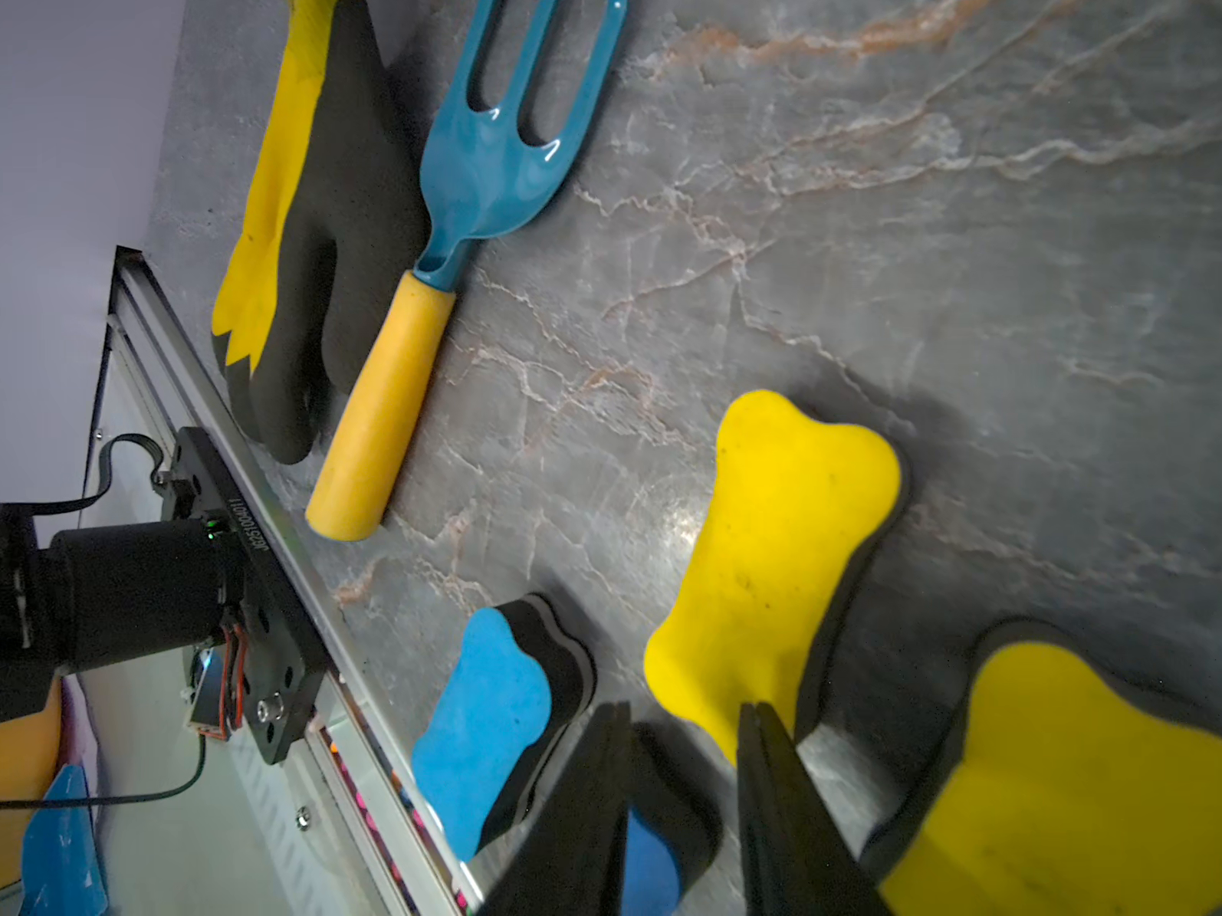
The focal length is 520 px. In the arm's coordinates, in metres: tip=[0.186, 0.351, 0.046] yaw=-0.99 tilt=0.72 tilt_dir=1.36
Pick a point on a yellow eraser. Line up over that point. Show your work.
Yellow eraser: at (783, 569)
Where the gripper would land: (714, 709)
Gap right in the image ~ 0.015 m
Gap up in the image ~ 0.028 m
Image right, in the arm's axes = (cos(yaw), sin(yaw)) = (cos(-0.99), sin(-0.99)) = (0.549, -0.836)
Image up, in the arm's axes = (-sin(yaw), cos(yaw)) = (0.836, 0.549)
Move = gap right * image right + gap up * image up = 0.015 * (0.549, -0.836) + 0.028 * (0.836, 0.549) = (0.032, 0.003) m
New position = tip + move = (0.186, 0.351) + (0.032, 0.003) = (0.218, 0.354) m
Length of the move = sqrt(0.032**2 + 0.003**2) = 0.032 m
Lined up already (within 0.02 m)? 0.032 >= 0.02, so no
